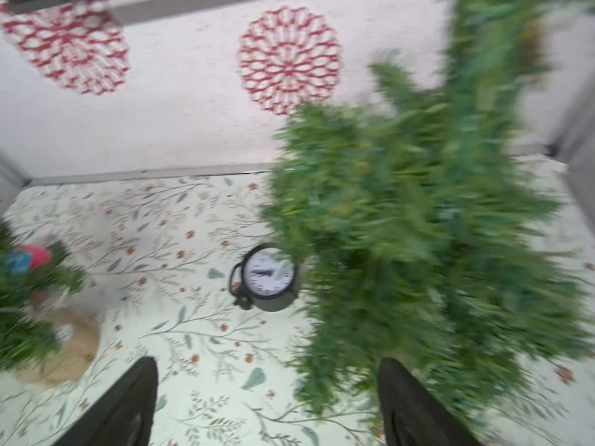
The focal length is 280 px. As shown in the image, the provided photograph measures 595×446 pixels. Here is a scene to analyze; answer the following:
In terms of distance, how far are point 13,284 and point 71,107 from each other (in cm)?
42.8

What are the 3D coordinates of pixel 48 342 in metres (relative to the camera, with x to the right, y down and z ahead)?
(-0.252, 0.113, 0.262)

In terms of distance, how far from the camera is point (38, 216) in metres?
0.58

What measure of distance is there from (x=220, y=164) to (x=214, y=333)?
361 mm

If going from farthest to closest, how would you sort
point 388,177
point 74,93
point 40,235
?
point 40,235
point 74,93
point 388,177

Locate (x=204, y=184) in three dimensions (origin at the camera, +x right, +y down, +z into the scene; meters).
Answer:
(-0.196, -0.075, 0.571)

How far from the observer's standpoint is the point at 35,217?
57.9 cm

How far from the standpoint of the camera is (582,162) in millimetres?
524

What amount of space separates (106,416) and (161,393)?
1.223ft

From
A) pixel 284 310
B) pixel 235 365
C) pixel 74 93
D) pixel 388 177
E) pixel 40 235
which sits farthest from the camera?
pixel 40 235

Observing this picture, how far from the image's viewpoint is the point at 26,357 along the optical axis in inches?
10.01

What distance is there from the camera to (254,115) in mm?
533

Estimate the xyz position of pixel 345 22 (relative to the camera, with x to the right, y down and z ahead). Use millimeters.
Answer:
(67, -272, 411)

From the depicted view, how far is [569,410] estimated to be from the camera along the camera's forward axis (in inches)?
12.87

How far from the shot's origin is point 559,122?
1.727ft

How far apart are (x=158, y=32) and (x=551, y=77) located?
609 mm

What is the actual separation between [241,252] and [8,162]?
0.69m

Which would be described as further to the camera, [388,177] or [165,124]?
[165,124]

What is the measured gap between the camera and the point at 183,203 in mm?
550

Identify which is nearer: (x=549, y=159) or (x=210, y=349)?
(x=210, y=349)

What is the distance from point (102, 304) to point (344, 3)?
572 millimetres

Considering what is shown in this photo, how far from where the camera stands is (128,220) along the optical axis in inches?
21.37

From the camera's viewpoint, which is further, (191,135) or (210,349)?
(191,135)
